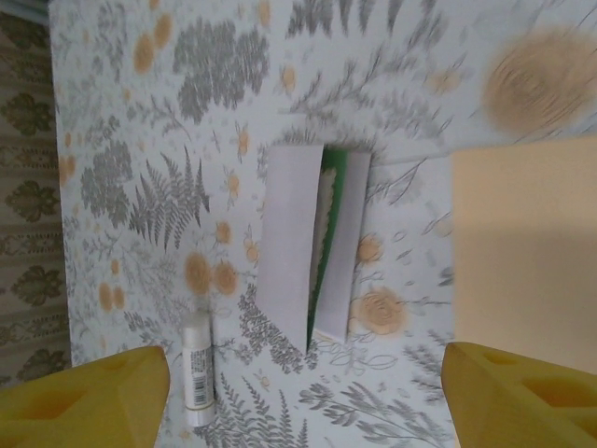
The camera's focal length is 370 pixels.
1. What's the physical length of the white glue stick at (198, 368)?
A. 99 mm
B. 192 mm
A. 99 mm
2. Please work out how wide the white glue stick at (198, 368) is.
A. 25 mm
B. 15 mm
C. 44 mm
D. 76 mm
A. 25 mm
